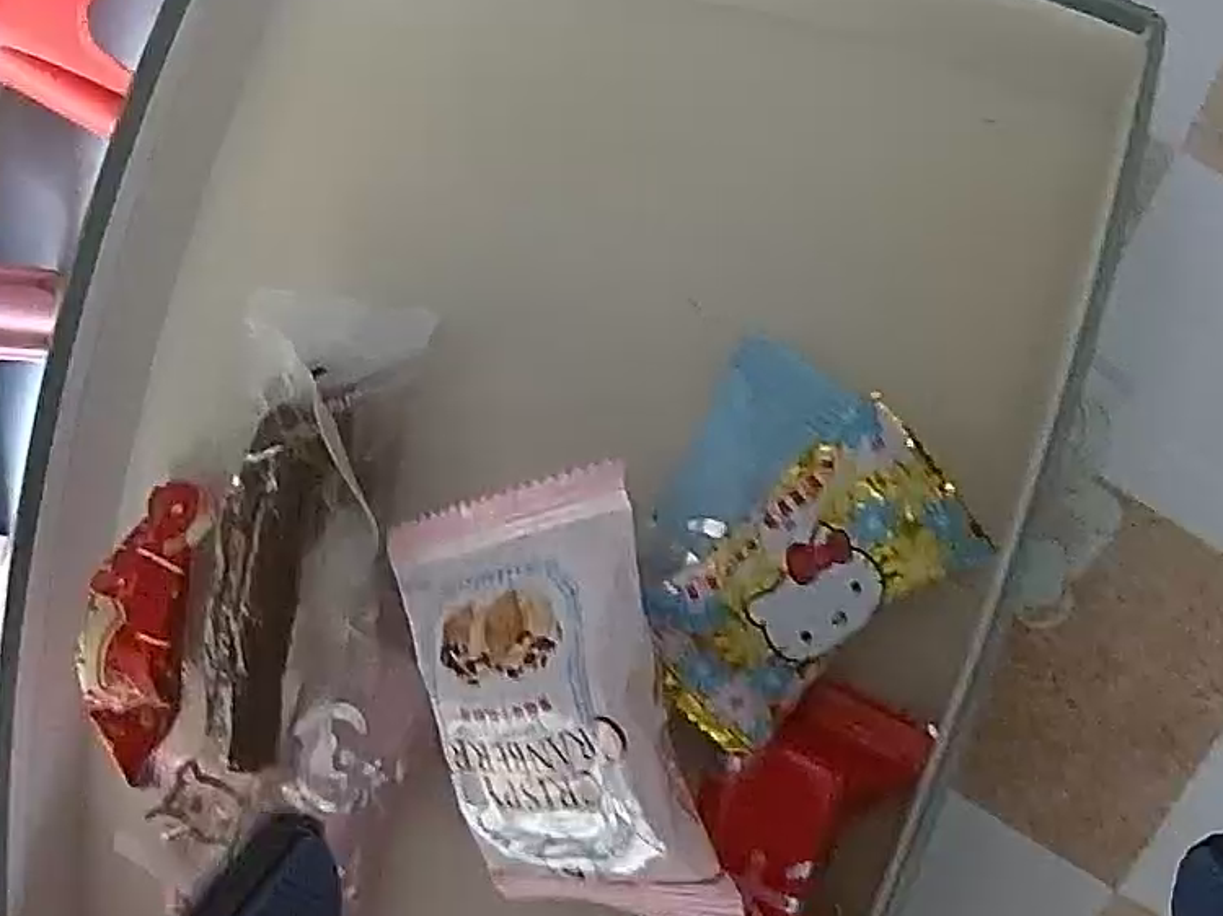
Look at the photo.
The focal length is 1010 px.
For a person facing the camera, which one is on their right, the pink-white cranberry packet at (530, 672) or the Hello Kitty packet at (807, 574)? The pink-white cranberry packet
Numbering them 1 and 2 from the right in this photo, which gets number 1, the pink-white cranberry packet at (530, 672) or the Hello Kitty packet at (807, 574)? The Hello Kitty packet
